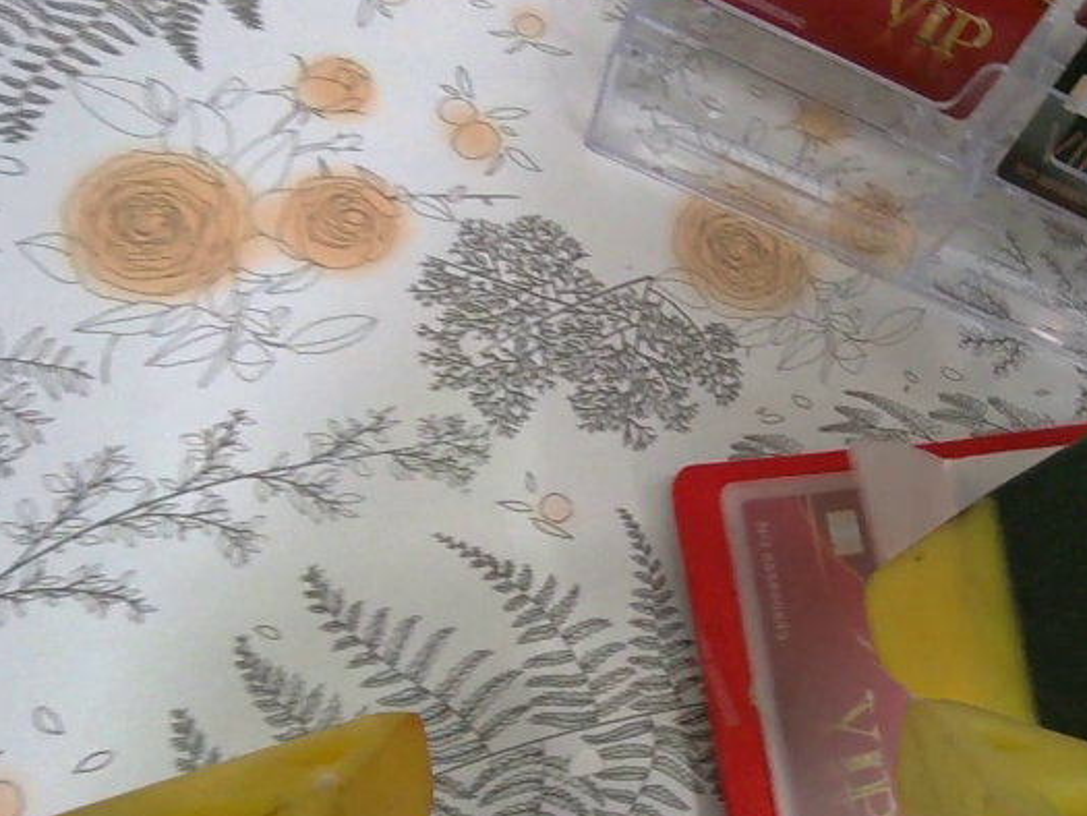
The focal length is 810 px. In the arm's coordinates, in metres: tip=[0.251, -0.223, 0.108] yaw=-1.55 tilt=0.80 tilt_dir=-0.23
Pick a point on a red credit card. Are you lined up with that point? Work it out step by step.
Red credit card: at (924, 19)
Going straight down, the gripper lands at: (558, 730)
Offset right in the picture ≈ 0.079 m
Offset up in the picture ≈ 0.166 m
Picture right, in the arm's axes = (cos(yaw), sin(yaw)) = (cos(-1.55), sin(-1.55)) = (0.021, -1.000)
Picture up, in the arm's axes = (-sin(yaw), cos(yaw)) = (1.000, 0.021)
Move = offset right × picture right + offset up × picture up = 0.079 × (0.021, -1.000) + 0.166 × (1.000, 0.021) = (0.168, -0.076) m
New position = tip + move = (0.251, -0.223) + (0.168, -0.076) = (0.419, -0.299) m
Length of the move = √(0.168² + (-0.076)²) = 0.184 m
Lined up (within 0.02 m)? 0.184 ≥ 0.02, so no
